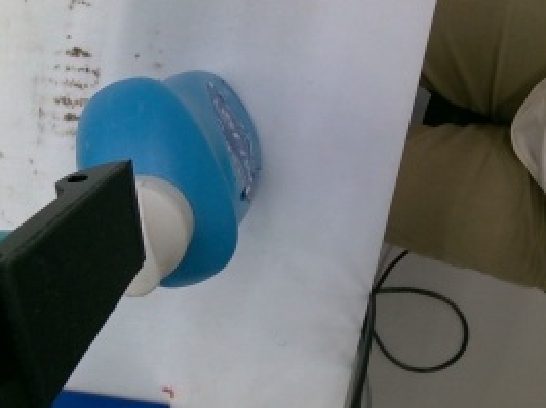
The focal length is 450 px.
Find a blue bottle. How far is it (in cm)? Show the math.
Position in the image: (171, 124)
Endpoints: (139, 78), (215, 270)
Span in pixels = √((215 − 139)² + (270 − 78)²) = 206 px
Real span ≈ 7.8 cm
Distance = focal length × real span ÷ span in pixels = 450 × 7.8 ÷ 206 = 17.0 cm
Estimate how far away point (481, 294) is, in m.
1.142
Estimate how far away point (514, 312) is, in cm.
116.0
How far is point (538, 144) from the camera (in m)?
0.444
